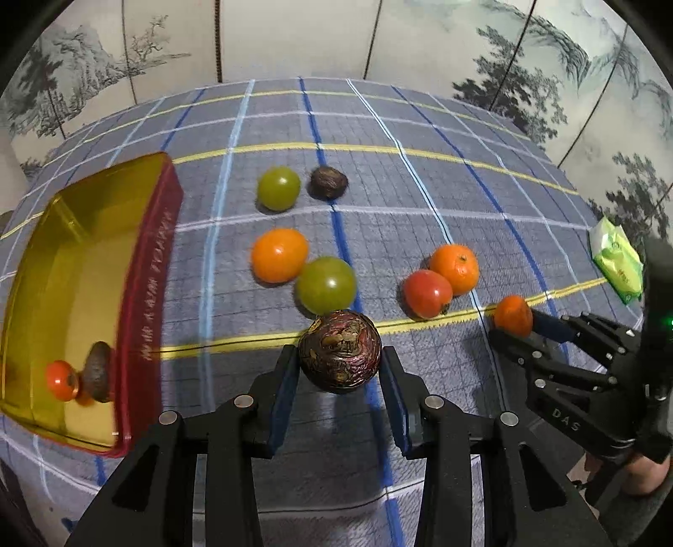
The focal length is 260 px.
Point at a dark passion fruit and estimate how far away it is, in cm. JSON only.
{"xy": [340, 351], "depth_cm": 10.7}
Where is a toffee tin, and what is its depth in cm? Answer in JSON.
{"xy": [152, 269], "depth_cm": 14.1}
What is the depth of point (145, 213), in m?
0.134
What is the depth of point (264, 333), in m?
0.158
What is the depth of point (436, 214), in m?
0.236
